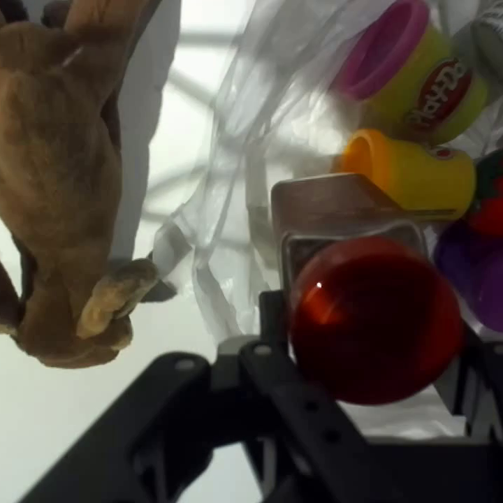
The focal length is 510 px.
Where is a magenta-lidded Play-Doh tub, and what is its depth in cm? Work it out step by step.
Position in the image: (423, 91)
Endpoints: (366, 31), (465, 130)
Size in the image = sqrt((465 - 366)**2 + (130 - 31)**2) = 140 px
True size ~ 6.7 cm
Distance = focal length * true size / size in the image = 510 * 6.7 / 140 = 24.4 cm
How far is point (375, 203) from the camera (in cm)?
18.3
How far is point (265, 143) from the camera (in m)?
0.270
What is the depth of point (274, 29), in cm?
20.4
